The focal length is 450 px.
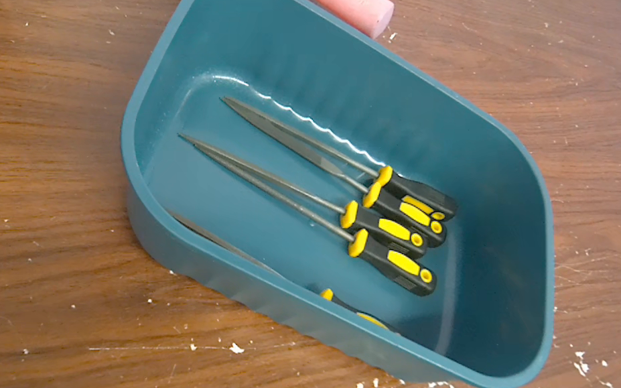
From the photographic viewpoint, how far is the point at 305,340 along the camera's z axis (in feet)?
0.867

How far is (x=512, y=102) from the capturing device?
48.2 cm

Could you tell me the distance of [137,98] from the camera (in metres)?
0.193

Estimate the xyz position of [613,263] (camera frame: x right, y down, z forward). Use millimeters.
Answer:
(259, 61, 455)

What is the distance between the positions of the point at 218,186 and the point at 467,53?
30.6 cm

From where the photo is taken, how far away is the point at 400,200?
1.074ft

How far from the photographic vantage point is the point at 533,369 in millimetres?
249

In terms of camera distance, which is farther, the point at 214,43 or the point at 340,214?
the point at 340,214

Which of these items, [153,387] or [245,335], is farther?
[245,335]

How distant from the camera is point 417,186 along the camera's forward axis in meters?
0.338

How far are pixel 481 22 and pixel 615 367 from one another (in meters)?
0.315

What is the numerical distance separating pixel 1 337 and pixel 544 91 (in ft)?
1.705

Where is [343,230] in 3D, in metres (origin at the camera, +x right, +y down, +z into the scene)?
(0.019, 0.024, 0.302)

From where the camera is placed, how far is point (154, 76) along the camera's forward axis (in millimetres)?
207

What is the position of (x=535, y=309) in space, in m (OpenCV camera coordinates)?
(0.124, 0.064, 0.282)

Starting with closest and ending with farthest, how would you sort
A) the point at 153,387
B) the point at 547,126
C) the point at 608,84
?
the point at 153,387 → the point at 547,126 → the point at 608,84

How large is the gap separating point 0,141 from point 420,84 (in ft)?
0.798

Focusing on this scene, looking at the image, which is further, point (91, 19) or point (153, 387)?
point (91, 19)

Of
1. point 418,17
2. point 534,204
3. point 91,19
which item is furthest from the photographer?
point 418,17

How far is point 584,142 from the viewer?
0.516 m

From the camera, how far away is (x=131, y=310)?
220mm

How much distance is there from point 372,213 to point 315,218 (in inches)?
1.60

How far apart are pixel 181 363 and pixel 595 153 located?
46.2cm
